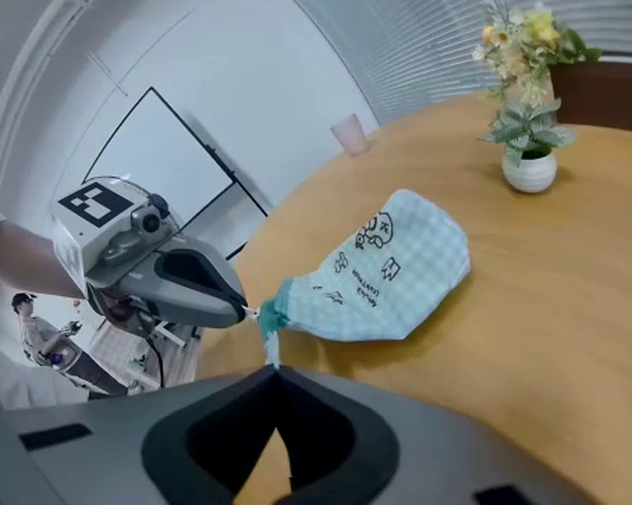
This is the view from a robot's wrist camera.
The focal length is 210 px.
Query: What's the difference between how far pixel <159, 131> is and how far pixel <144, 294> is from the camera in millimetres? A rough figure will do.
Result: 1032 mm
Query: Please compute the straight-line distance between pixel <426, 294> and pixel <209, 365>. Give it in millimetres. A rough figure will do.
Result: 300 mm
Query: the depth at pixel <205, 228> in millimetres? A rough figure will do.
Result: 1685 mm
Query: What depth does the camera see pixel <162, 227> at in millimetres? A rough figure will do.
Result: 173 mm
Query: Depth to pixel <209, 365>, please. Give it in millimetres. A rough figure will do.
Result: 265 mm
